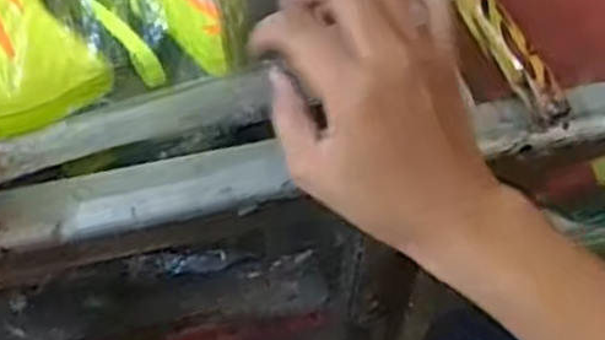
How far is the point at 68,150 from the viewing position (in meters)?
0.412

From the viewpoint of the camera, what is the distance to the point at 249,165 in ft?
1.462

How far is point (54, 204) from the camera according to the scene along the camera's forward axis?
426mm

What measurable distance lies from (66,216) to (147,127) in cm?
5.5

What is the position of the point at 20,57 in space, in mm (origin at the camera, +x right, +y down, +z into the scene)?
(-128, -51, 407)

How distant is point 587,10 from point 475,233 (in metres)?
0.445

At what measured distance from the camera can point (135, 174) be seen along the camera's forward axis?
45.0cm

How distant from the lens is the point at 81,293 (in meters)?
0.532

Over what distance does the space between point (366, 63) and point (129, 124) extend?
0.396 feet

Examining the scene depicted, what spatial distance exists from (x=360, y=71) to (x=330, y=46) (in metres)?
0.016

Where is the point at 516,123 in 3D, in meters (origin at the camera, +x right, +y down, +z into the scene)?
(0.113, -0.025, 0.498)

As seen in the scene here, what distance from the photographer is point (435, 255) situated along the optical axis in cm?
38.8

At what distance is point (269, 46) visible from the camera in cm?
38.4

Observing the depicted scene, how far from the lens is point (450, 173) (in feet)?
1.254

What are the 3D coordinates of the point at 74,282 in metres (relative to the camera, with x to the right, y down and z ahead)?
(-0.131, 0.064, 0.526)

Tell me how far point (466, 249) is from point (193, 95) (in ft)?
0.472

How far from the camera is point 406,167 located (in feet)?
1.235

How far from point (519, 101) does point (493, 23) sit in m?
0.047
